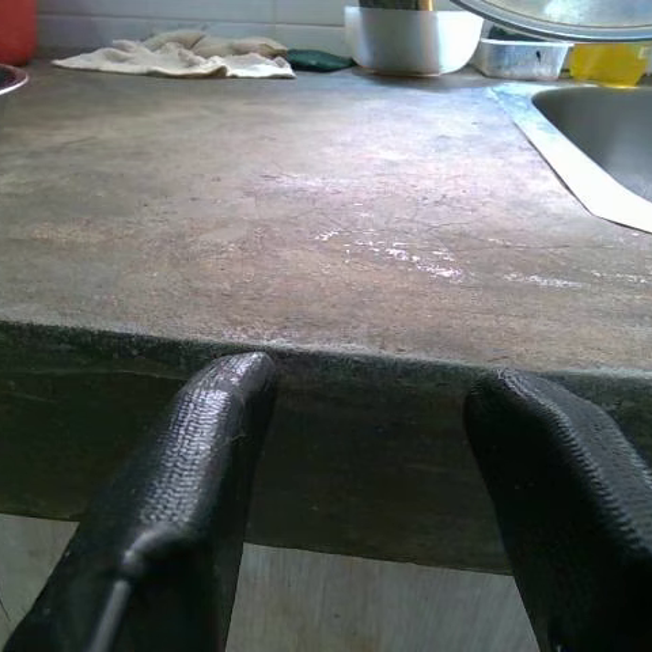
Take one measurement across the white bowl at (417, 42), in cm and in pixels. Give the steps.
True size: about 12.2 cm
Endpoints: (348, 40), (476, 45)
Size in pixels = sqrt((476 - 348)^2 + (45 - 40)^2) = 128 px
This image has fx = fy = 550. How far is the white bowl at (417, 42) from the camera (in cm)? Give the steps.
Distance from the camera = focal length * true size / size in pixels = 550 * 12.2 / 128 = 52.4 cm
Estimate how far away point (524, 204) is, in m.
0.23
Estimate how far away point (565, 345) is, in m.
0.14
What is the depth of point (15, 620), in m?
0.26
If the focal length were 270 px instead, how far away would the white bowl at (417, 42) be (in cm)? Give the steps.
Distance from the camera = focal length * true size / size in pixels = 270 * 12.2 / 128 = 25.7 cm
